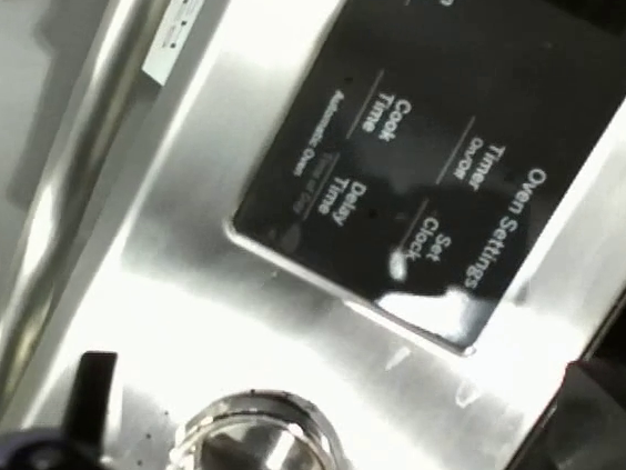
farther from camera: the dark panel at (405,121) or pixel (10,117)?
It would be pixel (10,117).
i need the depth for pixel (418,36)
It's about 0.226 m away.
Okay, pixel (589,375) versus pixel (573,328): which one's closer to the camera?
Going with pixel (589,375).
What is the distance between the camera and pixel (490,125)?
The depth is 0.232 m.
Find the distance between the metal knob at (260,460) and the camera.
Approximately 0.221 m.
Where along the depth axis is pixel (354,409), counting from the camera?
0.241 m from the camera.
